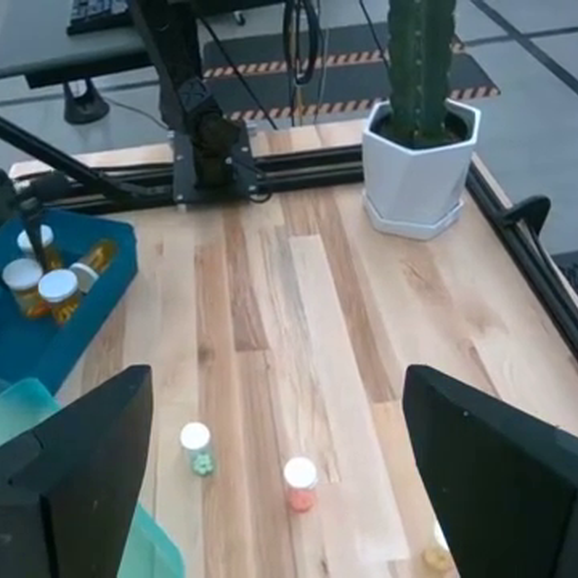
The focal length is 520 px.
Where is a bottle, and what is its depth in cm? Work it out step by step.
Pixel: (60, 286)
Edges: (50, 273), (73, 310)
Size in the image = √((73 - 50)² + (310 - 273)²) = 44 px
True size ≈ 5.2 cm
Depth = focal length · true size / size in the image = 520 · 5.2 / 44 = 61.5 cm
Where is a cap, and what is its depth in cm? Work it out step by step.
Pixel: (23, 272)
Edges: (2, 274), (42, 274)
Size in the image = 42 - 2 = 40 px
True size ≈ 4.6 cm
Depth = focal length · true size / size in the image = 520 · 4.6 / 40 = 59.8 cm
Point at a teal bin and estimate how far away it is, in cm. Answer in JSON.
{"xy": [23, 407], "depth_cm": 53.8}
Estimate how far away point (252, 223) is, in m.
0.768
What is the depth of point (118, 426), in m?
0.085
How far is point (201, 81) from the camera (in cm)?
66.0
